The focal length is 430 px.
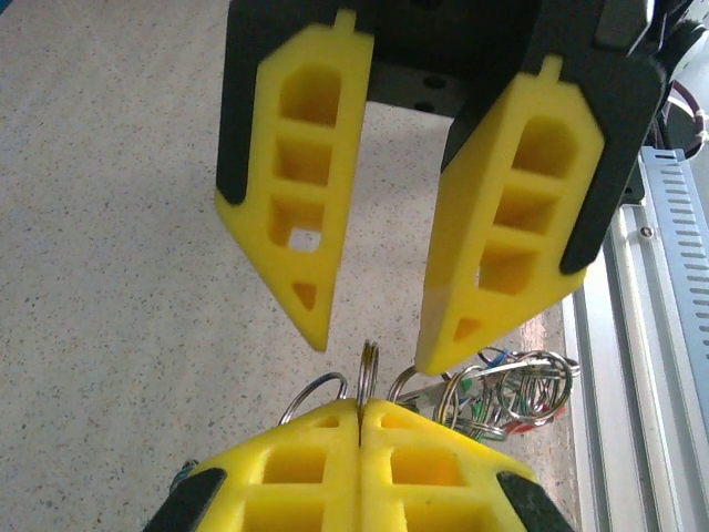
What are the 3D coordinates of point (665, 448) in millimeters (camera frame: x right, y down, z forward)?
(211, 124, 290)

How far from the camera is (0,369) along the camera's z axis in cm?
34.2

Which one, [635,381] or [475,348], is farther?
[635,381]

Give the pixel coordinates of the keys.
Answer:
[504,394]

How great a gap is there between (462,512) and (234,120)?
7.3 centimetres

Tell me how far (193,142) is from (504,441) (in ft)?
1.310

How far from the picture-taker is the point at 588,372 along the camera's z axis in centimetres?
31.7

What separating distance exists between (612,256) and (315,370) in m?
0.264

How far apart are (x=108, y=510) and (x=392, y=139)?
38.7 centimetres

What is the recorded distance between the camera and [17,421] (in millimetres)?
322

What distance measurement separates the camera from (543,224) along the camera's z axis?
0.083 meters

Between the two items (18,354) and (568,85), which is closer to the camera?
(568,85)

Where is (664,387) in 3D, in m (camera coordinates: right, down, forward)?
(0.224, 0.088, 0.308)

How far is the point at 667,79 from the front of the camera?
0.319 meters

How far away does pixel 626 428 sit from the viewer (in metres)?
0.297

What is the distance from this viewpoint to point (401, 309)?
34.8 cm

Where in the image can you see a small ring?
(370,367)

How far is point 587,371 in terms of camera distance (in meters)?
0.317

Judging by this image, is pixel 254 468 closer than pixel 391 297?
Yes
